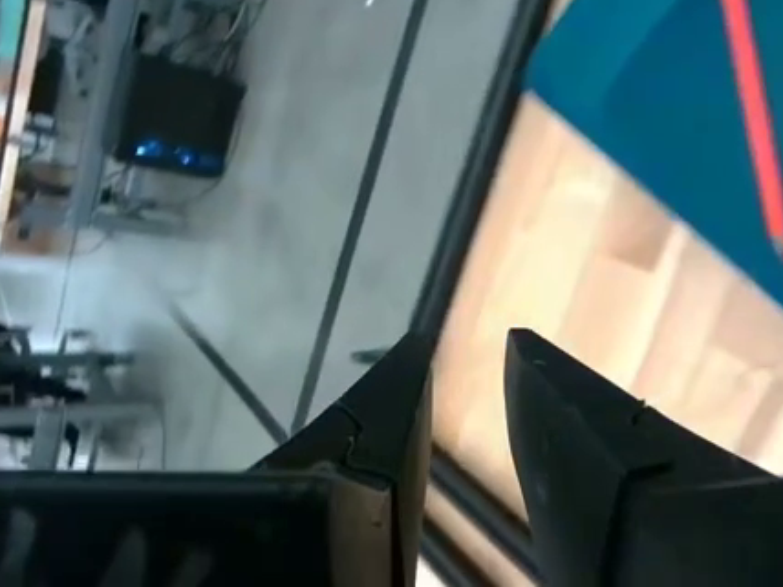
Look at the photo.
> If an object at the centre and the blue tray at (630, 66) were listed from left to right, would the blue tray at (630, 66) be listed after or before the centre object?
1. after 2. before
1. after
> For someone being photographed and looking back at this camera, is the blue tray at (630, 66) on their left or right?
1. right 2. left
2. left
